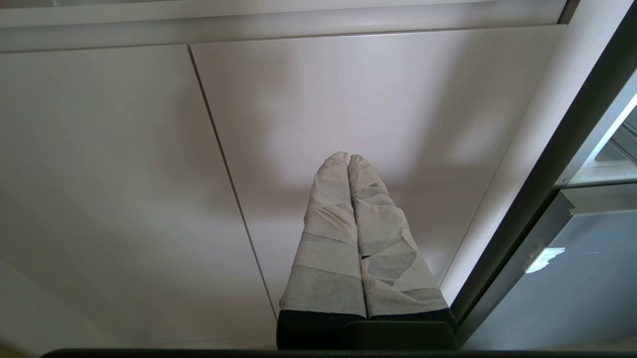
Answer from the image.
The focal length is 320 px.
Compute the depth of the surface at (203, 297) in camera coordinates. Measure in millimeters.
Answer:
Approx. 872 mm
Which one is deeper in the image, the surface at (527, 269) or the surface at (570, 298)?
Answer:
The surface at (570, 298)
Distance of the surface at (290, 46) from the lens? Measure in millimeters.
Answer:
Approx. 385 mm
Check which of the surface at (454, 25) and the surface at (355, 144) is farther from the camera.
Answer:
The surface at (355, 144)
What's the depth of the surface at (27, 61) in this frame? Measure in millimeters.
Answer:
Approx. 378 mm
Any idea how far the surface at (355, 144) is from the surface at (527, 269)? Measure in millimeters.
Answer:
Approx. 466 mm
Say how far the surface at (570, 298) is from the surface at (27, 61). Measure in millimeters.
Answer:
Approx. 1126 mm
